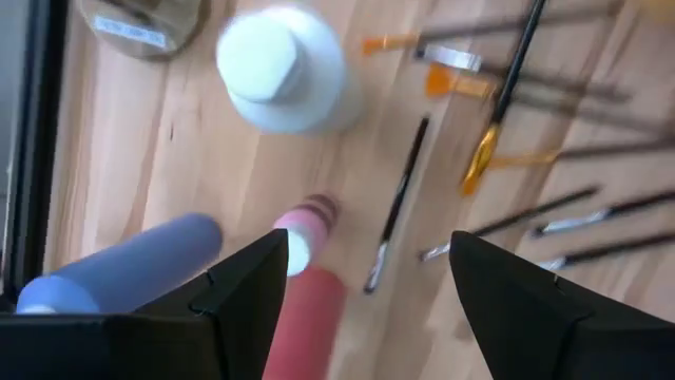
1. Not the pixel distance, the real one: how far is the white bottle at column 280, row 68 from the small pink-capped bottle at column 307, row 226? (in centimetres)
10.9 cm.
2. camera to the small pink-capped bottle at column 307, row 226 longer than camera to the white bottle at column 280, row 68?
Yes.
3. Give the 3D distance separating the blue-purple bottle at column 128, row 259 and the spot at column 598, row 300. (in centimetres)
22.6 cm.
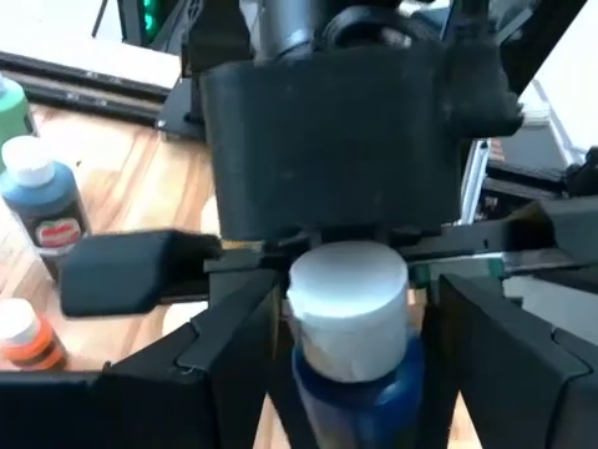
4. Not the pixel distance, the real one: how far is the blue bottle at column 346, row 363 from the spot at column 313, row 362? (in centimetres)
0.8 cm.
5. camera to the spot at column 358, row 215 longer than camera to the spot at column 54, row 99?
No.
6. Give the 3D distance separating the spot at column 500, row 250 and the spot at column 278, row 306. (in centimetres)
8.0 cm.
